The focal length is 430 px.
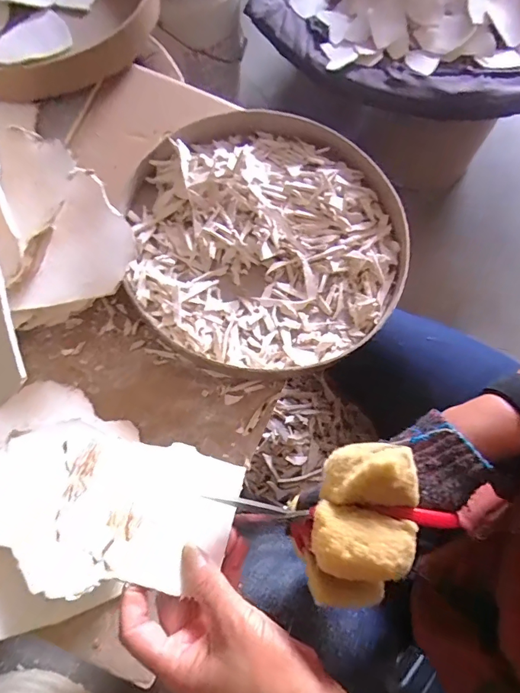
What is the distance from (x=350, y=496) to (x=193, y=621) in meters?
0.132

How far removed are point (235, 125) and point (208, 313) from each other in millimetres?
228

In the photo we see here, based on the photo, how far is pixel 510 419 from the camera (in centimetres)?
27.6

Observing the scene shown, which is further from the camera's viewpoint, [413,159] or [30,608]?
[413,159]

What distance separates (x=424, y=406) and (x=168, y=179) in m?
0.442

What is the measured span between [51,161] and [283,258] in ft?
0.790

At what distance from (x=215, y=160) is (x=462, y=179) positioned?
0.744 metres

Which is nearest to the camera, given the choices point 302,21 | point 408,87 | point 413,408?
point 413,408

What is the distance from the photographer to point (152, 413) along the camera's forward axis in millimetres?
419

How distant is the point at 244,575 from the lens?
0.413 meters

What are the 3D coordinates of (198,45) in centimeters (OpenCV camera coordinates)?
(-14.1, -68.5, 97.2)

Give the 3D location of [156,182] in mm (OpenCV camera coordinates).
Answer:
(-115, -182, 474)

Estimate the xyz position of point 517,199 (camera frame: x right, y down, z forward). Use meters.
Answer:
(0.620, -0.353, 1.028)

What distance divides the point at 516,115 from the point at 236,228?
2.198 feet

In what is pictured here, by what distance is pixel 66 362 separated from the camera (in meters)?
0.424

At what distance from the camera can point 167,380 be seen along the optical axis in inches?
16.94

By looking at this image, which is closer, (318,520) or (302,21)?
(318,520)

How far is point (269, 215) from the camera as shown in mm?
449

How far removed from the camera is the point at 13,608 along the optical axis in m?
0.359

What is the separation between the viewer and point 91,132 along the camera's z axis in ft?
1.690

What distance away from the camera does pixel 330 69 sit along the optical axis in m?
0.830

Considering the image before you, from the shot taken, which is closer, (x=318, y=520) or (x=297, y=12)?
(x=318, y=520)

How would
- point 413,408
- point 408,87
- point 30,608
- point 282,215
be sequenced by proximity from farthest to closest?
point 408,87
point 413,408
point 282,215
point 30,608
